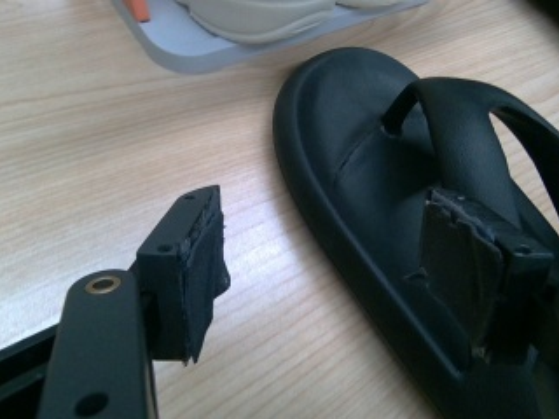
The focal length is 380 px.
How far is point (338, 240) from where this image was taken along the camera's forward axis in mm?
160

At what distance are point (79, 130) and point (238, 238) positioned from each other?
8.8cm

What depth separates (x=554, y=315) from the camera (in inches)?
2.65

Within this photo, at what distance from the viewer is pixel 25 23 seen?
0.633 feet

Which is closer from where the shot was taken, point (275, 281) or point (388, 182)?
point (275, 281)

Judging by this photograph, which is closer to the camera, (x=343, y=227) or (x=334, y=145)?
(x=343, y=227)

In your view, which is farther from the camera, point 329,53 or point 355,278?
point 329,53

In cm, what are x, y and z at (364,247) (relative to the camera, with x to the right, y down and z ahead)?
(3.5, 1.5, 15.5)

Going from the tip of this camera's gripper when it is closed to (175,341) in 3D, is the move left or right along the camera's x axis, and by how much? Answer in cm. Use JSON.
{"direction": "left", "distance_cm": 3.2}

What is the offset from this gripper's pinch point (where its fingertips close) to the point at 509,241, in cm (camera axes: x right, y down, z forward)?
(3.4, 0.5, -3.7)

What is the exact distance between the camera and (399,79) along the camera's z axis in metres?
0.22

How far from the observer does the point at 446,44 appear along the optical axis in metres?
0.28

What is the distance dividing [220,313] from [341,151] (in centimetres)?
9.5

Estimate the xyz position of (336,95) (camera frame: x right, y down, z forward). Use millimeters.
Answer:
(30, -60, 199)

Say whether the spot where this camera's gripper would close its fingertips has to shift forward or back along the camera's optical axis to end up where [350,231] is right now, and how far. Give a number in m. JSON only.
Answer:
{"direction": "forward", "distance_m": 0.046}

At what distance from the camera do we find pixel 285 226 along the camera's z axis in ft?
0.58

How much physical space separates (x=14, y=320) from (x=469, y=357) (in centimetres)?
16.4

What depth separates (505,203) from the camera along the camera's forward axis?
0.14 m

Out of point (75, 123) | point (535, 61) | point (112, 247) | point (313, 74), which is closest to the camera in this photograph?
point (112, 247)

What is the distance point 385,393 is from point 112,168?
0.497ft

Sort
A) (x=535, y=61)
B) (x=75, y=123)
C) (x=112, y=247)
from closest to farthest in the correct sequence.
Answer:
(x=112, y=247) → (x=75, y=123) → (x=535, y=61)

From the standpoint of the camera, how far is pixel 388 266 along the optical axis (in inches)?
6.10

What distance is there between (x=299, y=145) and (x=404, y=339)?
9.4cm

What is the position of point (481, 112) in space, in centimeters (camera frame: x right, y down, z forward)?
(8.4, -4.0, 15.5)

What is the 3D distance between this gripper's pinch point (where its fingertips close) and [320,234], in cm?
5.5

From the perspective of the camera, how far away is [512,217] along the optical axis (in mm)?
138

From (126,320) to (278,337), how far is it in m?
0.10
